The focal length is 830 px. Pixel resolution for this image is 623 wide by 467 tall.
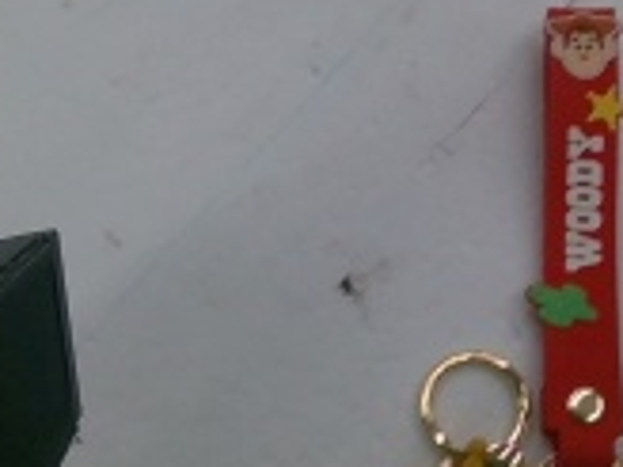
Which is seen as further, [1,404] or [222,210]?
[222,210]

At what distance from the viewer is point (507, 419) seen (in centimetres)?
17.6

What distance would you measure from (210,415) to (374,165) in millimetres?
70

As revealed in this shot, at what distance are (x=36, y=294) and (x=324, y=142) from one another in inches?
4.91

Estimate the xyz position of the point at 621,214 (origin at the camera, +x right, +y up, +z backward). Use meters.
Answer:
(0.074, 0.005, -0.190)

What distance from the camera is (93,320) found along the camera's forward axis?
0.194 meters

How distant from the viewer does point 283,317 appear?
0.622 ft

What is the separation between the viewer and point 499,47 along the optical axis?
209 millimetres

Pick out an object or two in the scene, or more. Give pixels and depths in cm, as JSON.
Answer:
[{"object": "red keychain strap", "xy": [575, 263], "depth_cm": 18.0}]

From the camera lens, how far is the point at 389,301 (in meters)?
0.188

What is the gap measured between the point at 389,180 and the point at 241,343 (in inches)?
2.05

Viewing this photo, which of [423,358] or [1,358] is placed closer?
[1,358]

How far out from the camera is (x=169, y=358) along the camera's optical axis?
189 millimetres

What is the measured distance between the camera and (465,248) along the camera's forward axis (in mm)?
191

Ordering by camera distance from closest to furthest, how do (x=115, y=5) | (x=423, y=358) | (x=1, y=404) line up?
(x=1, y=404), (x=423, y=358), (x=115, y=5)

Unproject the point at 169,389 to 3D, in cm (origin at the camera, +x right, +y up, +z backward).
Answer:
(-3.1, -3.4, -18.7)

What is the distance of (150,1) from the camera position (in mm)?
225

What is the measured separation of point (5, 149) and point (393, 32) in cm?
10.2
